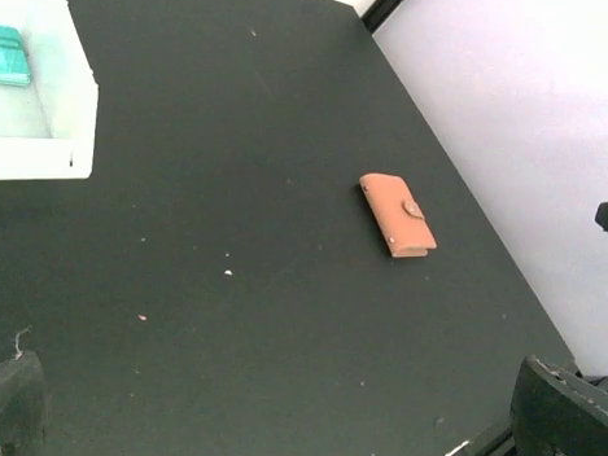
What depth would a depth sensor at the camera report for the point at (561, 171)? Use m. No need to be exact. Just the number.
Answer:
0.78
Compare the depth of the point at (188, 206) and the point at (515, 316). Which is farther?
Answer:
point at (515, 316)
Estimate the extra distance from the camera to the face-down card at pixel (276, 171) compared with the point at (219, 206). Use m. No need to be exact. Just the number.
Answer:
no face-down card in view
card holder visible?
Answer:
yes
